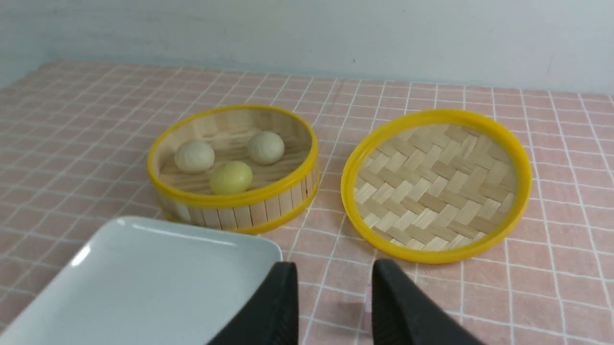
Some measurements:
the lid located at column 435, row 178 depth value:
55.7 cm
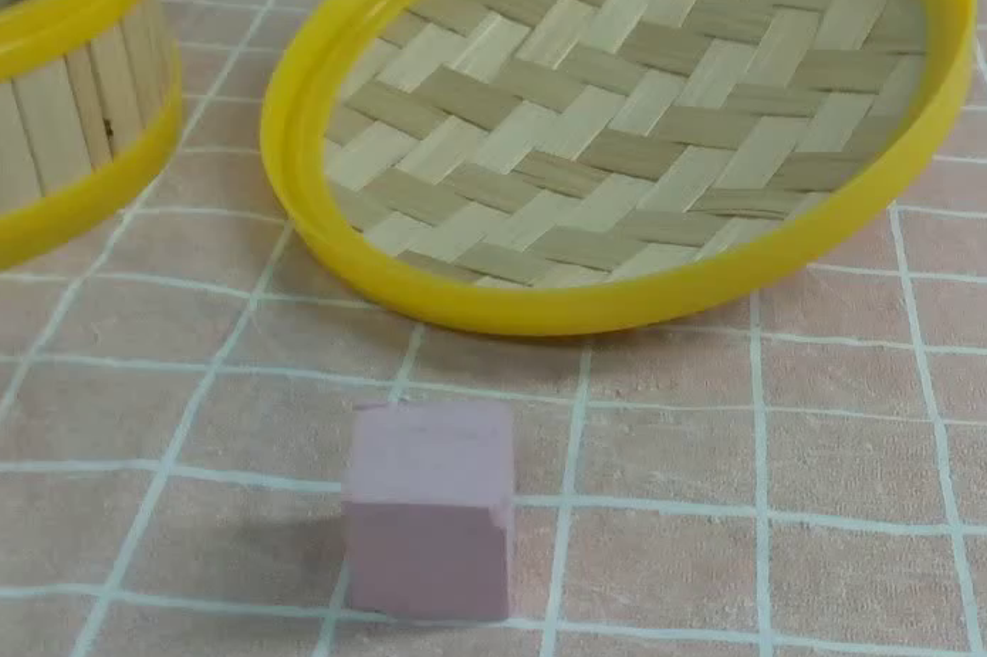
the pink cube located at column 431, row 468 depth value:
27.2 cm
